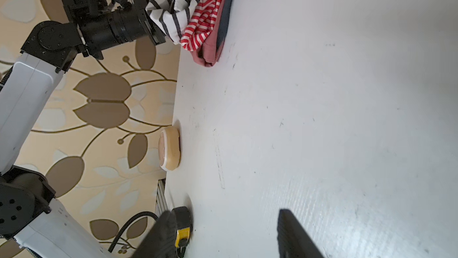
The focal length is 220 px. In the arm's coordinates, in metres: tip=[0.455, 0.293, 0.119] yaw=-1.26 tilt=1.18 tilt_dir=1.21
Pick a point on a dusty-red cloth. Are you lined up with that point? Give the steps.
Dusty-red cloth: at (205, 55)
Going straight down, the gripper lands at: (365, 195)
Error right in the picture ≈ -0.218 m
Error up in the picture ≈ 0.150 m
Picture right, in the arm's axes = (cos(yaw), sin(yaw)) = (cos(-1.26), sin(-1.26)) = (0.306, -0.952)
Picture up, in the arm's axes = (-sin(yaw), cos(yaw)) = (0.952, 0.306)
Move = error right · picture right + error up · picture up = -0.218 · (0.306, -0.952) + 0.150 · (0.952, 0.306) = (0.076, 0.253) m
Target = tip + move = (0.455, 0.293) + (0.076, 0.253) = (0.531, 0.546) m
Length of the move = √(0.076² + 0.253²) = 0.264 m
Lined up (within 0.02 m)? 0.264 ≥ 0.02, so no
